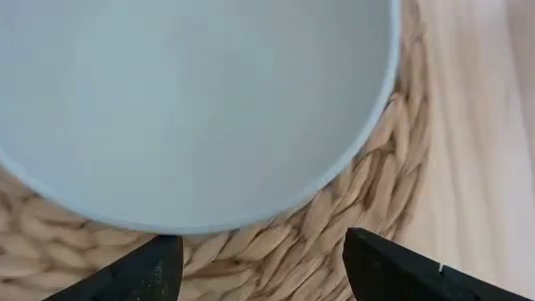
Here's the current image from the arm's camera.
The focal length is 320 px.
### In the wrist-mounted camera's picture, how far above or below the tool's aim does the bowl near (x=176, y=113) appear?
Move 0.035 m up.

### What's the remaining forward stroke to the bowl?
0.040 m from the fingertips.

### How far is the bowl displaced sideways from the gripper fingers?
Maybe 0.036 m left.

